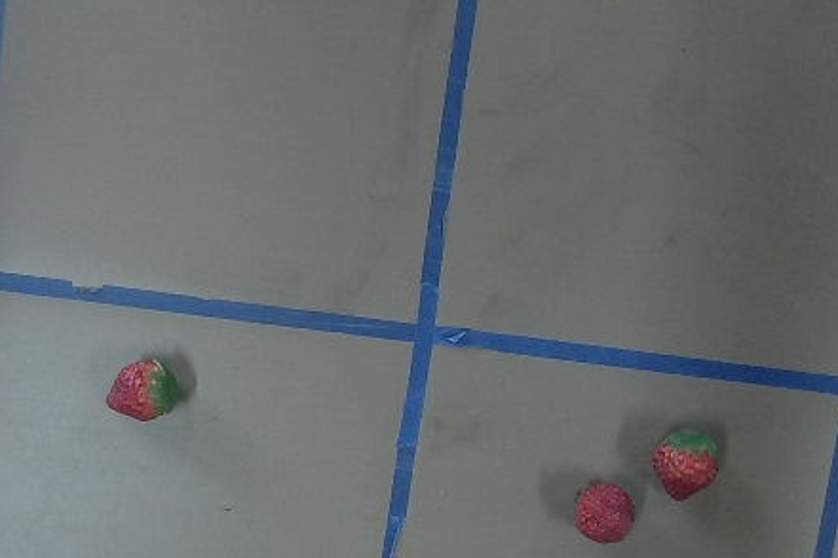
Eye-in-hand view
[request] The strawberry @ (x=686, y=456): how wide, in centimetres?
[reply] Approx. 3.4 cm
